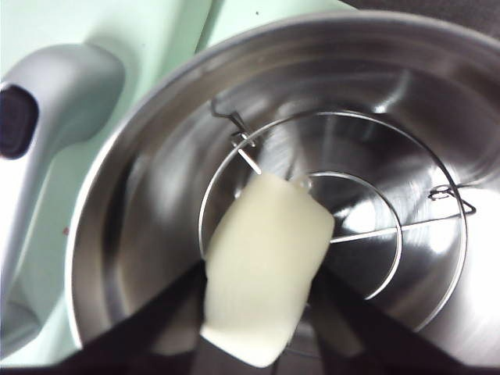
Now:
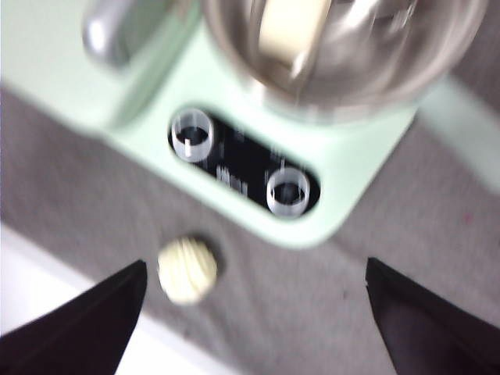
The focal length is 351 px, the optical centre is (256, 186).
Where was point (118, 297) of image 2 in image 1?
on the gripper
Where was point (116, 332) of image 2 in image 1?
on the gripper
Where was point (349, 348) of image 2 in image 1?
out of view
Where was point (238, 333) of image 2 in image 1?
out of view
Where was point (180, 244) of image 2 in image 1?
out of view
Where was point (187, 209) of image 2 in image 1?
out of view
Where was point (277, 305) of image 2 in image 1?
out of view
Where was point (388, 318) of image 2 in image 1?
on the gripper
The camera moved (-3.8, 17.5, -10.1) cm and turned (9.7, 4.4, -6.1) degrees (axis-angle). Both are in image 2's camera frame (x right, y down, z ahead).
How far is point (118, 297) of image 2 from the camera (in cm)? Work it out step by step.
Match in image 1: it moves with the camera, so can't triangulate
Depth ≈ 10.0 cm
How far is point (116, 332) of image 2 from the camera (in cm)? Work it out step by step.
Match in image 1: it moves with the camera, so can't triangulate
Depth ≈ 10.1 cm
